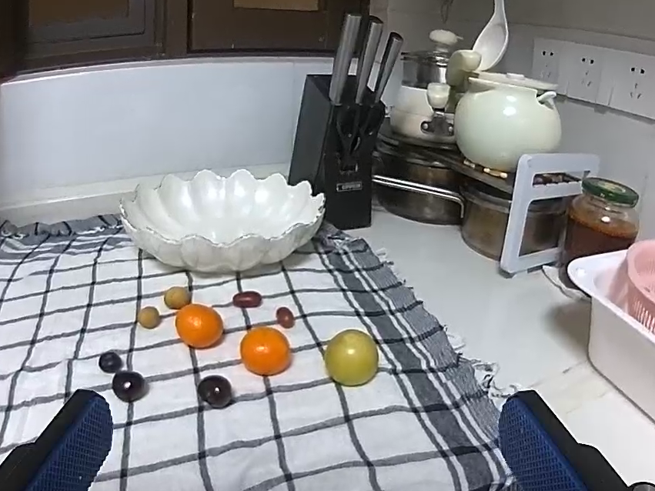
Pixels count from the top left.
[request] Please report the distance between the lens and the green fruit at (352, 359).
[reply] 39.8 cm
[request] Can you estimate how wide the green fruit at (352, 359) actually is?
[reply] 4.7 cm
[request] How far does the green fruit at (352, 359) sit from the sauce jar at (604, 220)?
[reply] 38.7 cm
